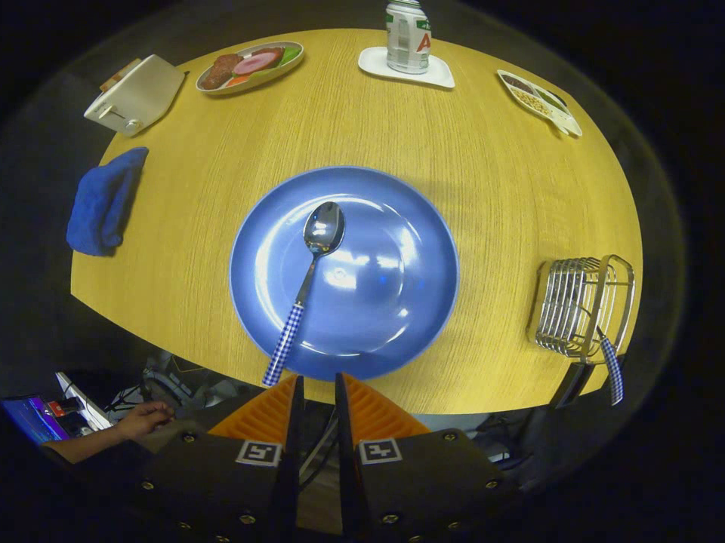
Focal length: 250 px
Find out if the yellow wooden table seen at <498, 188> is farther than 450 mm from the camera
no
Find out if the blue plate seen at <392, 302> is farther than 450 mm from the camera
no
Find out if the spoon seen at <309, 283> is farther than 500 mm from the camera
no
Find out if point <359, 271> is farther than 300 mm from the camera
no
